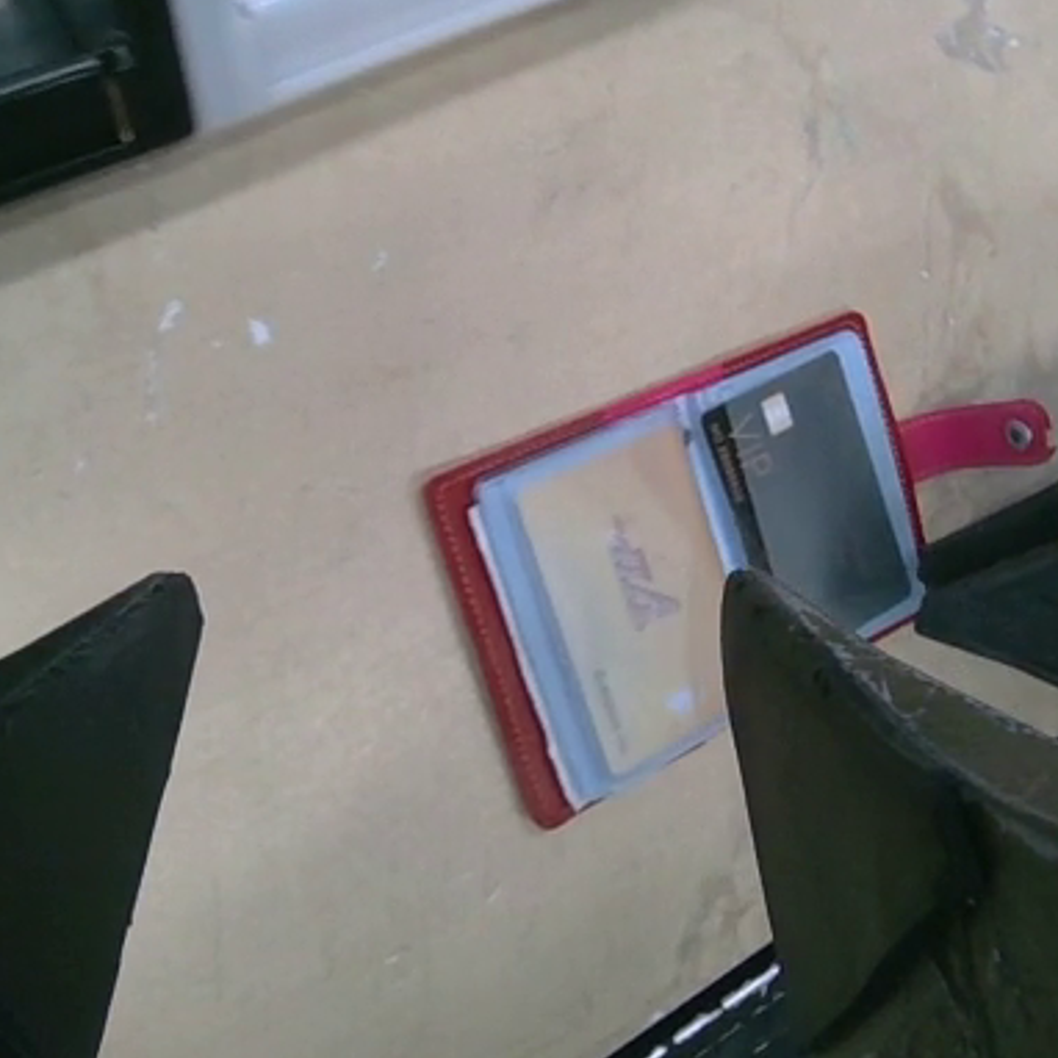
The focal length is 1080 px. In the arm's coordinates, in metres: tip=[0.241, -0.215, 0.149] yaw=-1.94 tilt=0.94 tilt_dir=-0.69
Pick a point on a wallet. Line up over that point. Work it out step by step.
Wallet: pixel (591, 535)
Spot straight below the gripper: (263, 534)
Gap right in the picture ≈ 0.087 m
Gap up in the picture ≈ -0.002 m
Picture right, in the arm's axes = (cos(yaw), sin(yaw)) = (cos(-1.94), sin(-1.94)) = (-0.361, -0.933)
Picture up, in the arm's axes = (-sin(yaw), cos(yaw)) = (0.933, -0.361)
Move = gap right × picture right + gap up × picture up = 0.087 × (-0.361, -0.933) + (-0.002) × (0.933, -0.361) = (-0.033, -0.080) m
Target = tip + move = (0.241, -0.215) + (-0.033, -0.080) = (0.208, -0.295) m
Length of the move = √((-0.033)² + (-0.080)²) = 0.087 m
Lined up to begin with (within 0.02 m)? 0.087 ≥ 0.02, so no
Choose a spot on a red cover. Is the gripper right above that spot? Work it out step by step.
Red cover: pixel (954, 438)
Spot straight below the gripper: (263, 534)
Gap right in the picture ≈ 0.221 m
Gap up in the picture ≈ 0.028 m
Picture right, in the arm's axes = (cos(yaw), sin(yaw)) = (cos(-1.94), sin(-1.94)) = (-0.361, -0.933)
Picture up, in the arm's axes = (-sin(yaw), cos(yaw)) = (0.933, -0.361)
Move = gap right × picture right + gap up × picture up = 0.221 × (-0.361, -0.933) + 0.028 × (0.933, -0.361) = (-0.054, -0.216) m
Target = tip + move = (0.241, -0.215) + (-0.054, -0.216) = (0.187, -0.431) m
Length of the move = √((-0.054)² + (-0.216)²) = 0.223 m
Lined up (within 0.02 m)? 0.223 ≥ 0.02, so no
